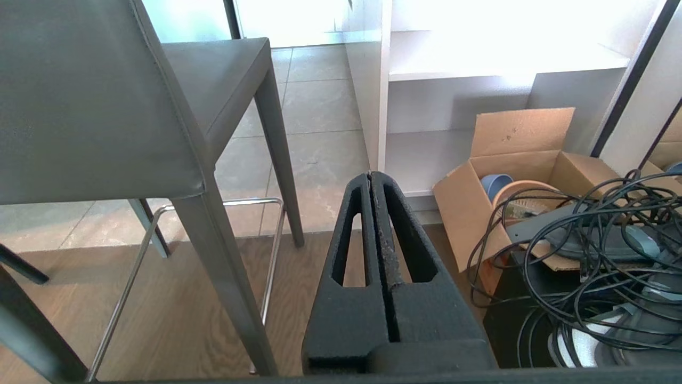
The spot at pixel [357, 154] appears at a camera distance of 133 cm.
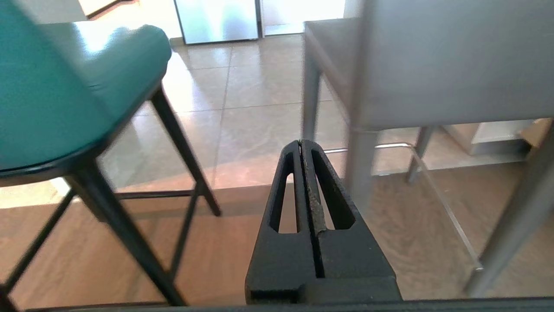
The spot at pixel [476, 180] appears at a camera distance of 101 cm.
